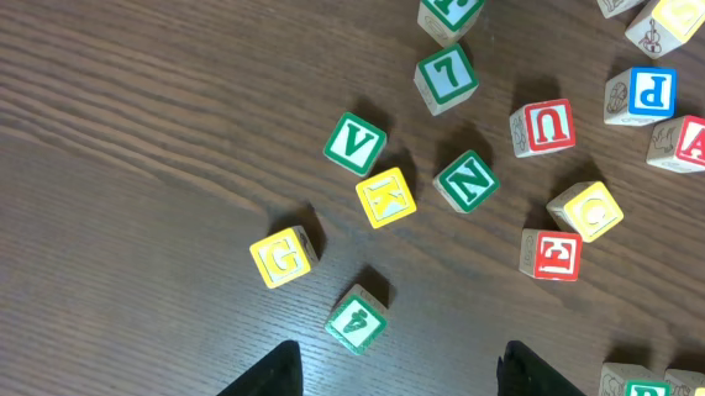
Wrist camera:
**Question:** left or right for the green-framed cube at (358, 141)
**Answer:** I'd say left.

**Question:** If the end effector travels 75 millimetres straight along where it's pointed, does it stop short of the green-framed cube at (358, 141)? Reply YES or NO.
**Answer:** YES.

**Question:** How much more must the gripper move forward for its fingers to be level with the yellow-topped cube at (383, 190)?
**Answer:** Close to 6.4 inches.

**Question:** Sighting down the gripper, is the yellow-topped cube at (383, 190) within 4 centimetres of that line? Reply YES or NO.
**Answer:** YES.

